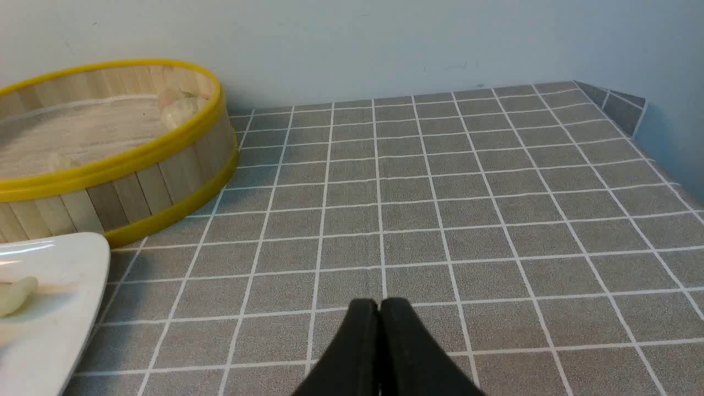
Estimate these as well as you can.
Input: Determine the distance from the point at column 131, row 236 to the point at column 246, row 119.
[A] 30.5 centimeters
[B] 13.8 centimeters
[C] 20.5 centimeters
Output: C
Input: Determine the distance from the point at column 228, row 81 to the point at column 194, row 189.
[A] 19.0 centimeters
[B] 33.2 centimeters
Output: A
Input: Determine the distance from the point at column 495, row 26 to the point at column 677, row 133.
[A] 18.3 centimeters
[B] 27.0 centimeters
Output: B
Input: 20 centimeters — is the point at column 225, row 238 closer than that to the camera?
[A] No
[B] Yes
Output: A
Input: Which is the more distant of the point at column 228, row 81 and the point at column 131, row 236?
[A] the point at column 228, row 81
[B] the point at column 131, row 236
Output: A
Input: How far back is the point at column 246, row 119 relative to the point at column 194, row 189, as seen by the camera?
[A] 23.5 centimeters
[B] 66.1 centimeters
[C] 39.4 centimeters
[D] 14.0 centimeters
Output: D
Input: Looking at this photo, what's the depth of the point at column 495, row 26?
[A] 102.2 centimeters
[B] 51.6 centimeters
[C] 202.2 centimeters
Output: B
